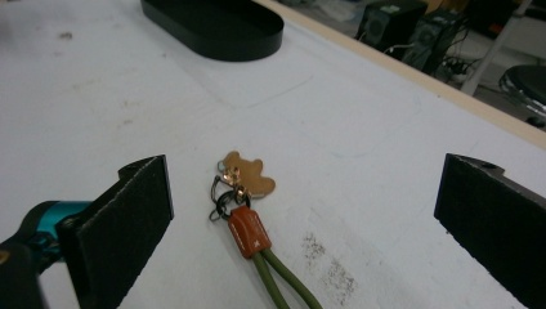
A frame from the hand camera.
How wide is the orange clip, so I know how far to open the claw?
2.1 centimeters

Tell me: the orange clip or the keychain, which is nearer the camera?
The orange clip

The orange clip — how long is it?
3.7 centimeters

